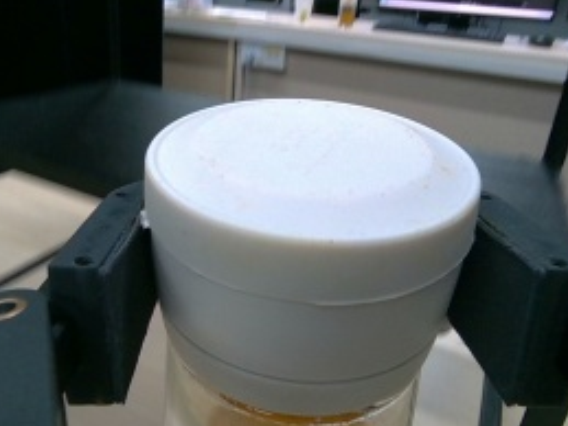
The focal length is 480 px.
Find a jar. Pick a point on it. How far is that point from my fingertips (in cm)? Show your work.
Where the fingertips would meet: pixel (291, 208), depth ≈ 11.2 cm
Jar: pixel (305, 247), depth ≈ 6.4 cm
Forward = object depth - fingertip depth = 6.4 - 11.2 = -4.8 cm
Right of the fingertips ≈ -0.2 cm
Down from the fingertips ≈ 0.2 cm
Distance = √(forward² + right² + down²) = √((-4.8)² + (-0.2)² + 0.2²) = 4.8 cm
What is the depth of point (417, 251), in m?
0.068
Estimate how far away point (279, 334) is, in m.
0.069
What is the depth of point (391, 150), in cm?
8.6
